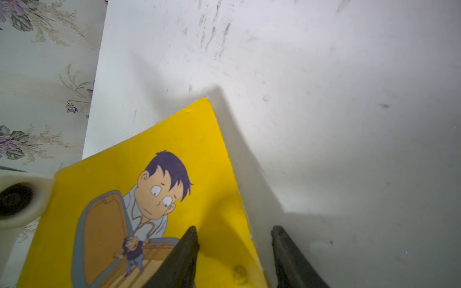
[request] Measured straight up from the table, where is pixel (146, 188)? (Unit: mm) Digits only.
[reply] 34
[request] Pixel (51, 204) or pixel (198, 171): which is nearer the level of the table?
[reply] pixel (198, 171)
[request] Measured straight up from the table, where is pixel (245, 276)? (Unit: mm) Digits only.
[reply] 19
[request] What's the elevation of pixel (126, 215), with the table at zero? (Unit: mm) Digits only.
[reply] 42
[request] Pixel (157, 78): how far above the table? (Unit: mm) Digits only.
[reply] 0
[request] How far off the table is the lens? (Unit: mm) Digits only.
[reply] 94
